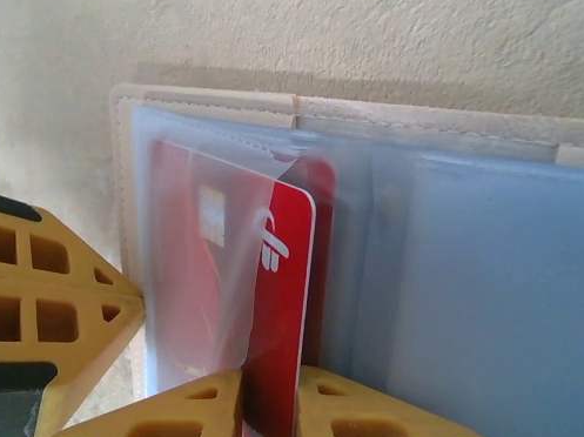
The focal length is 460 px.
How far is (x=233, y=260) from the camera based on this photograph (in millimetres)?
101

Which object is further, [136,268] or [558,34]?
[136,268]

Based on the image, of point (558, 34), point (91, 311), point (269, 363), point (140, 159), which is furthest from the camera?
point (140, 159)

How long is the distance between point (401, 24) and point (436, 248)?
38 mm

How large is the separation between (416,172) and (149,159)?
7.7cm

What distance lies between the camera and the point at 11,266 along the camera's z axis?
0.10 metres

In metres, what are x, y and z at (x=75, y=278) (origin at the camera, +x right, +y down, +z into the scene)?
(-0.054, 0.015, 0.112)

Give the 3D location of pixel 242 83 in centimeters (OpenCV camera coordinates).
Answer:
(-1.1, -3.0, 10.2)

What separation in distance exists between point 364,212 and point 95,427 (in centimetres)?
5.7

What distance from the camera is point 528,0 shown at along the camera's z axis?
0.07m

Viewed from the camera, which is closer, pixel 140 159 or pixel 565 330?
pixel 565 330

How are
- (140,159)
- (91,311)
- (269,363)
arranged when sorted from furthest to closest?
(140,159)
(91,311)
(269,363)

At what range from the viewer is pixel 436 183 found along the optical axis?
0.255 ft

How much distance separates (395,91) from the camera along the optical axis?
8.0 centimetres

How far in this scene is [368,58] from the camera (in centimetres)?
8.3

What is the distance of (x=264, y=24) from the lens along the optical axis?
0.10 m

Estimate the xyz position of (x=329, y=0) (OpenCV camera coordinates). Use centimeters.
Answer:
(0.7, -4.0, 8.6)

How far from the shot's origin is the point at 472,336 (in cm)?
7.6

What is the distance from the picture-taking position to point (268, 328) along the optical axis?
0.09 metres

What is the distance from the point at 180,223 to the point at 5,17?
12.9cm

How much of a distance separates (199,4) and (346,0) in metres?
0.04
